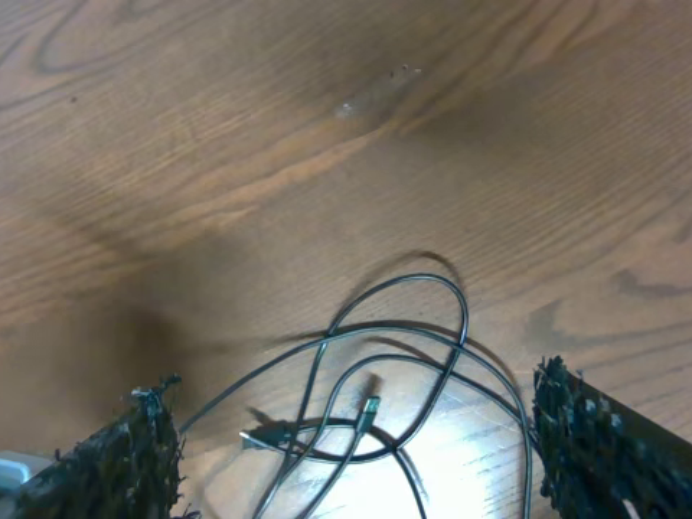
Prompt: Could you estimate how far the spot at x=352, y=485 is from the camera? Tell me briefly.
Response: The depth is 15.0 in.

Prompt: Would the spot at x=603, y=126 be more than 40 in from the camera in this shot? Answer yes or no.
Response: No

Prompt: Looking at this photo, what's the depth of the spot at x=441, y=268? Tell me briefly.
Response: Somewhere near 15.3 in.

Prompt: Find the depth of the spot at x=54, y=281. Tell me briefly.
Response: Approximately 17.5 in.

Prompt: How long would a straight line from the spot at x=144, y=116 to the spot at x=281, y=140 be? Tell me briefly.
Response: They're about 5.6 in apart.

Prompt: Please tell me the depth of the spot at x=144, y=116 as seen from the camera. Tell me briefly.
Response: Around 17.6 in.

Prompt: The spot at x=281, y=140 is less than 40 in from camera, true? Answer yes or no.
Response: Yes

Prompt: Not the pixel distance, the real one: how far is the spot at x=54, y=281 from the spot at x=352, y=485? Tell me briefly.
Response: I'd say 13.2 in.

